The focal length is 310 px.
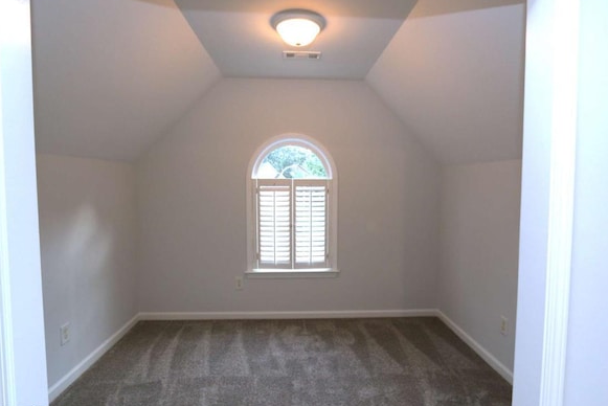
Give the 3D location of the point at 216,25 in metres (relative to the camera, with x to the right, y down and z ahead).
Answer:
(-0.58, -1.17, 2.08)

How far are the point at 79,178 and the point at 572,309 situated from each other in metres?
2.88

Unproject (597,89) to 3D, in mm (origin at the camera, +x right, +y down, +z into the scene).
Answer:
(686, -265, 700)

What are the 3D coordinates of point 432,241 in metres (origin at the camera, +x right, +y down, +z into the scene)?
(1.39, 0.41, 3.28)

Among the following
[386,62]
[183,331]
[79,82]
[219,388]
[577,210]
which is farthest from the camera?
[183,331]

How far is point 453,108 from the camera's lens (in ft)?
7.49

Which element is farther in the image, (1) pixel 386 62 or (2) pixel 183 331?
(2) pixel 183 331

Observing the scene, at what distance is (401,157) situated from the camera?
324cm

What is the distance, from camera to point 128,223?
3062 mm

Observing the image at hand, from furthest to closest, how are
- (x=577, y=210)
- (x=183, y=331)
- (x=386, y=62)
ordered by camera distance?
(x=183, y=331) > (x=386, y=62) > (x=577, y=210)

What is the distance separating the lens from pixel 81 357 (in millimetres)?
2351

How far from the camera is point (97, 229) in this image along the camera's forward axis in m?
2.61

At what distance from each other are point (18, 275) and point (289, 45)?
7.23 feet

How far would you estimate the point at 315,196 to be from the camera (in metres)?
3.30

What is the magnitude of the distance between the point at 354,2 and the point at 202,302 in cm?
298

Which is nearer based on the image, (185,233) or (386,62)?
(386,62)

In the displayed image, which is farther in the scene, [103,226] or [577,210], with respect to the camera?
[103,226]

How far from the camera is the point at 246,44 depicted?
237cm

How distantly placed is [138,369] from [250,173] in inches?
75.5

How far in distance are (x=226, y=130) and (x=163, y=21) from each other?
1.32 m

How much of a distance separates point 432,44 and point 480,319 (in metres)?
2.19

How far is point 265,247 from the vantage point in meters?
3.32

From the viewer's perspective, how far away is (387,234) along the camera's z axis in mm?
3265
